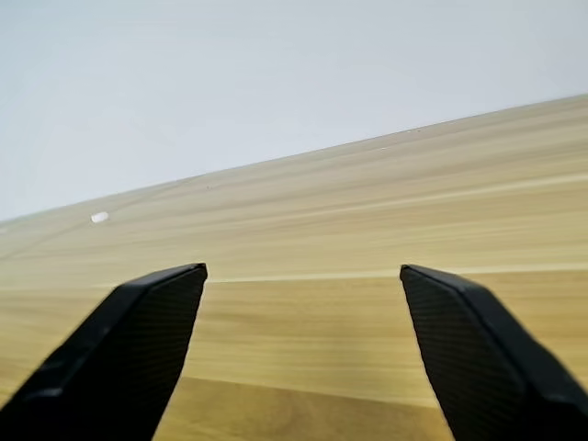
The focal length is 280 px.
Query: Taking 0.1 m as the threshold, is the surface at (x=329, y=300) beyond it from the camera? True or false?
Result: True
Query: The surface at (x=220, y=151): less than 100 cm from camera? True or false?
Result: True
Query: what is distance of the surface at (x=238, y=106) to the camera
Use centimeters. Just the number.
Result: 54.4
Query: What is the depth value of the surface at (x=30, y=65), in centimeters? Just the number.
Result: 57.9
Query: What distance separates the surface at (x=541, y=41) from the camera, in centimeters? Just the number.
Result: 39.5
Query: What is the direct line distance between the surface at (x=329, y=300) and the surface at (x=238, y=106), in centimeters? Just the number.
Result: 48.7
